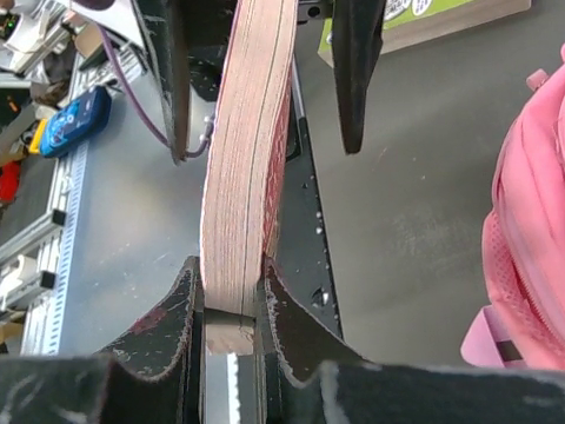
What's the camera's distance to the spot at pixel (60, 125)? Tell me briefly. The spot at pixel (60, 125) sits 86.9 cm from the camera.
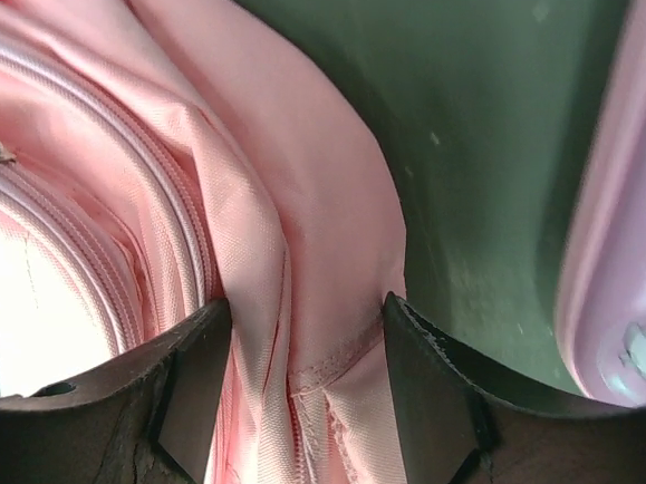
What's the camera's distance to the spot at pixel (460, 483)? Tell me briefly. The spot at pixel (460, 483) sits 7.3 cm from the camera.
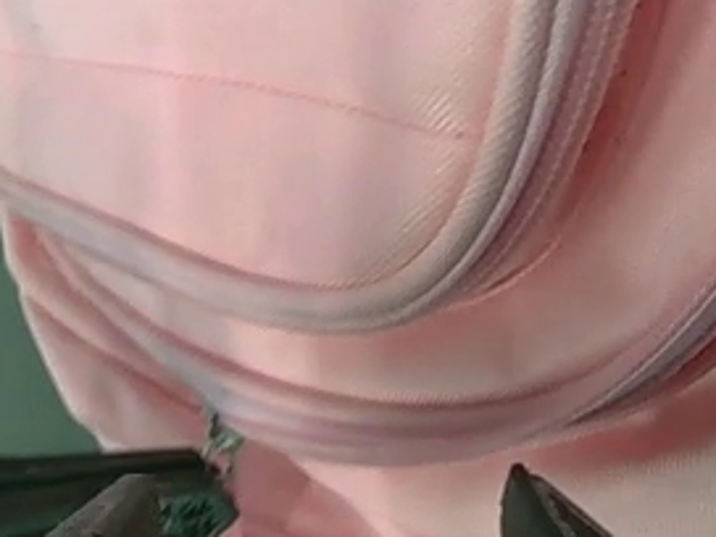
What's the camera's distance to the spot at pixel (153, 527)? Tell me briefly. The spot at pixel (153, 527) sits 13.4 cm from the camera.
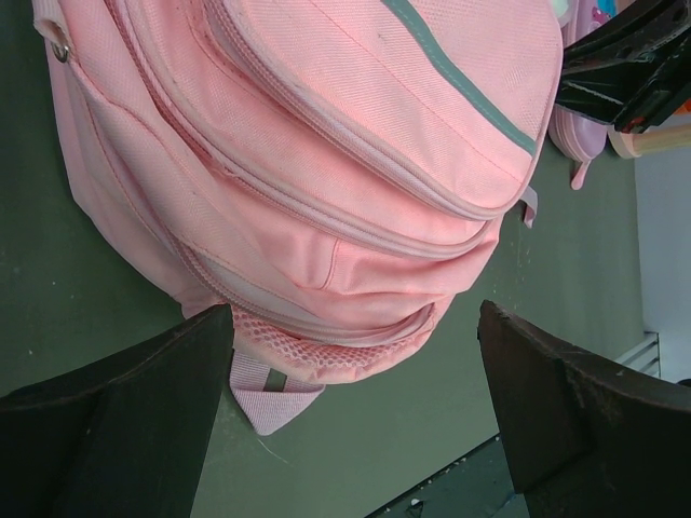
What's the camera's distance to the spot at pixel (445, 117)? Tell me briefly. The spot at pixel (445, 117) sits 19.2 cm from the camera.
